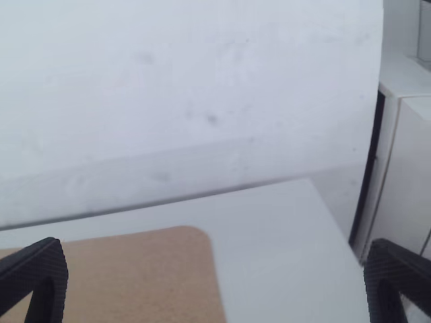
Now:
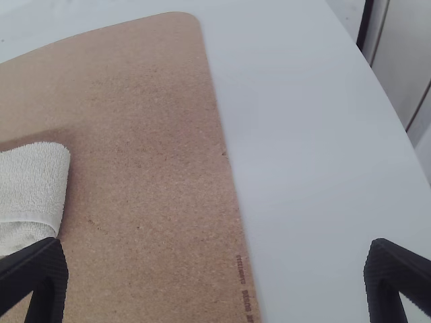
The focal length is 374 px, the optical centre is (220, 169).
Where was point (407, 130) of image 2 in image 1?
hidden
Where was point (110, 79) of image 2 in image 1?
[130, 292]
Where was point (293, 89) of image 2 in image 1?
[293, 307]
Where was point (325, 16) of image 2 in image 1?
[324, 226]
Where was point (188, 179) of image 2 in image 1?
out of view
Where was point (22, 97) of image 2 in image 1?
hidden
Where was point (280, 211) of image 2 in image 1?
out of view
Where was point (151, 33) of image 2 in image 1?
[166, 250]
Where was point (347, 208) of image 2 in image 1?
out of view
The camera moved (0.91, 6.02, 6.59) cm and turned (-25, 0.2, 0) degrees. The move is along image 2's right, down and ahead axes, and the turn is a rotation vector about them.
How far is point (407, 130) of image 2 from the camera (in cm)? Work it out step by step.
Match in image 1: hidden, so can't triangulate
Estimated depth ≈ 89.3 cm
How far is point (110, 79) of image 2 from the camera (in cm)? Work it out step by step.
Match in image 1: (130, 292)
Lens distortion: too large to triangulate
Estimated depth ≈ 39.2 cm
